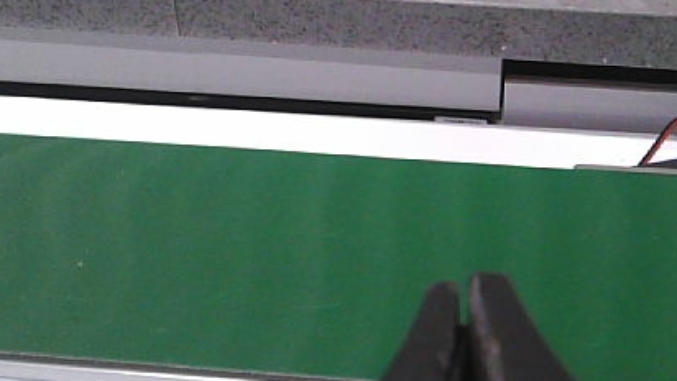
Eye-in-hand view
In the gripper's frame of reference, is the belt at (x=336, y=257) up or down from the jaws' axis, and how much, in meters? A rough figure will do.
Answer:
0.09m down
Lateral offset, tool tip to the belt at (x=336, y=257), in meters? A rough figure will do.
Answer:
0.05m to the left
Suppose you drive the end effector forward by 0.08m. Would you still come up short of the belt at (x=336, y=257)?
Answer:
Yes
